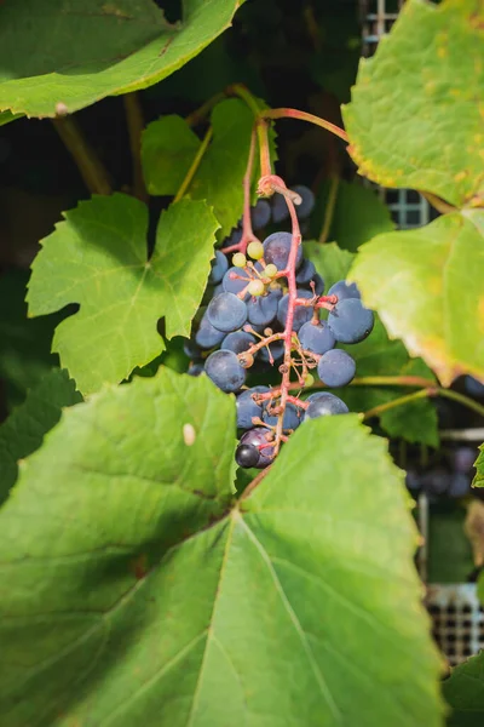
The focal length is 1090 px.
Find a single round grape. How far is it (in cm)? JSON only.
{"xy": [350, 321], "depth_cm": 42.3}
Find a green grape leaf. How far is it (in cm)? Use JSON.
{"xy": [121, 284], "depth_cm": 48.5}
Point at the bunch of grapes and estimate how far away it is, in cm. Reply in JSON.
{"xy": [275, 332], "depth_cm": 45.3}
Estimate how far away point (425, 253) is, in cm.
38.9
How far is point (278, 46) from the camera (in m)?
0.593
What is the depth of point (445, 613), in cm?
62.9
